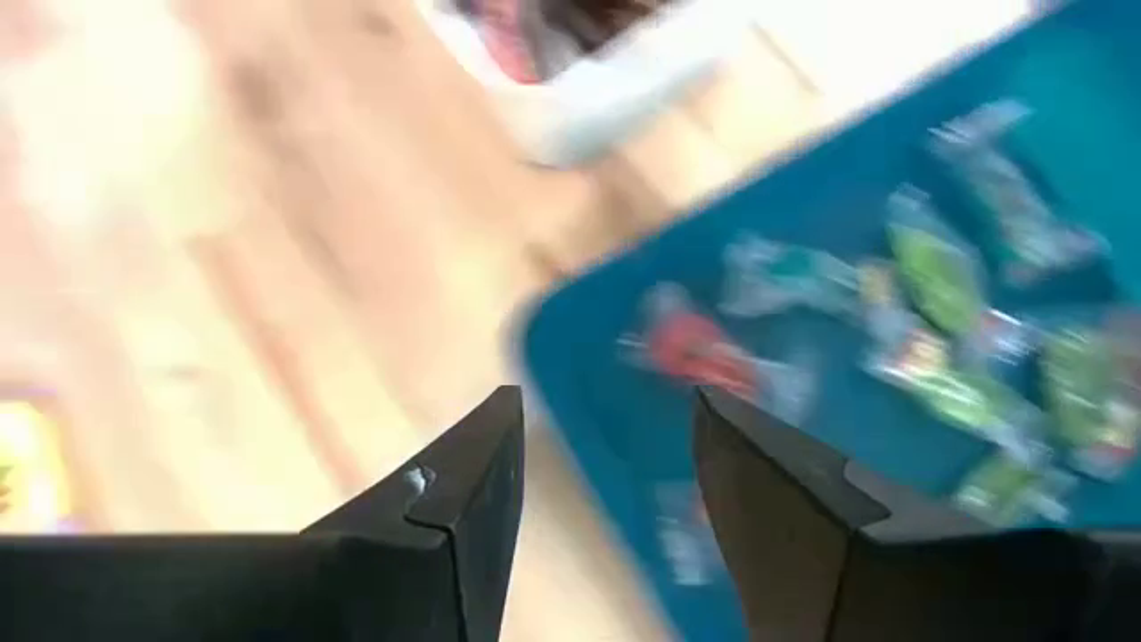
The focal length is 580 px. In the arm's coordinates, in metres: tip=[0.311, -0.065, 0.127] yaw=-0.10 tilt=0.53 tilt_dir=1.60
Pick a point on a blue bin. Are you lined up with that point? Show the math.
Blue bin: at (1063, 65)
Going straight down, the gripper lands at: (616, 417)
Gap right in the picture ≈ 0.176 m
Gap up in the picture ≈ 0.138 m
Picture right, in the arm's axes = (cos(yaw), sin(yaw)) = (cos(-0.10), sin(-0.10)) = (0.995, -0.100)
Picture up, in the arm's axes = (-sin(yaw), cos(yaw)) = (0.100, 0.995)
Move = gap right × picture right + gap up × picture up = 0.176 × (0.995, -0.100) + 0.138 × (0.100, 0.995) = (0.189, 0.120) m
Goal = tip + move = (0.311, -0.065) + (0.189, 0.120) = (0.500, 0.055) m
Distance to move = √(0.189² + 0.120²) = 0.224 m
Lined up (within 0.02 m)? 0.224 ≥ 0.02, so no
